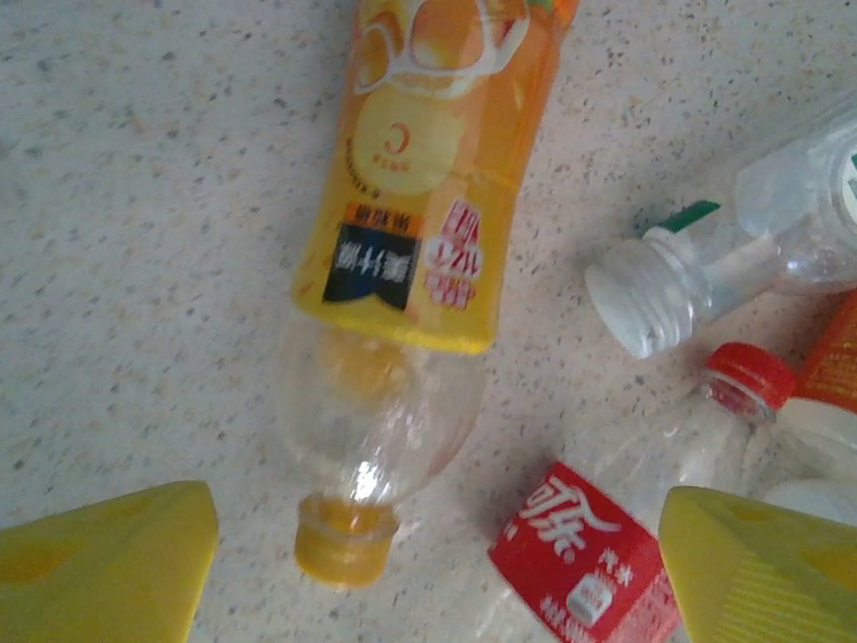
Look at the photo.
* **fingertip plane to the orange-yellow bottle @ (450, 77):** 7.0cm.
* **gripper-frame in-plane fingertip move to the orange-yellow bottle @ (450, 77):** Right by 0.3cm / up by 6.8cm.
